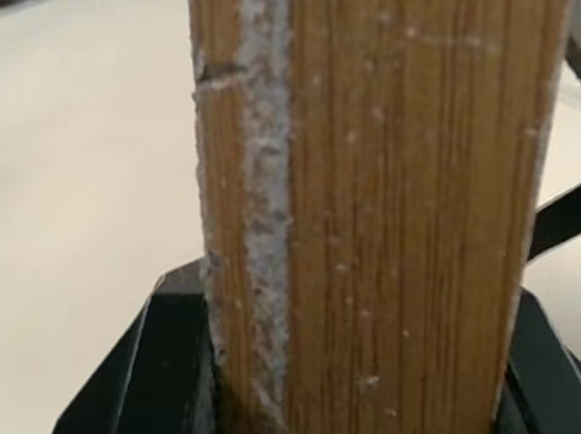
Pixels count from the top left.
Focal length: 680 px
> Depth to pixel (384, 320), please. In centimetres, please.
Looks like 6.1 centimetres.
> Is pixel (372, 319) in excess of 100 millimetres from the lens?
no
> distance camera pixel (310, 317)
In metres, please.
Around 0.061 metres.
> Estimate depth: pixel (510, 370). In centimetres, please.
Pixel (510, 370) sits about 6.8 centimetres away.
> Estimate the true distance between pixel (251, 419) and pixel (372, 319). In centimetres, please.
The distance is about 1.6 centimetres.
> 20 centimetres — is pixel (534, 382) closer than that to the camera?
yes
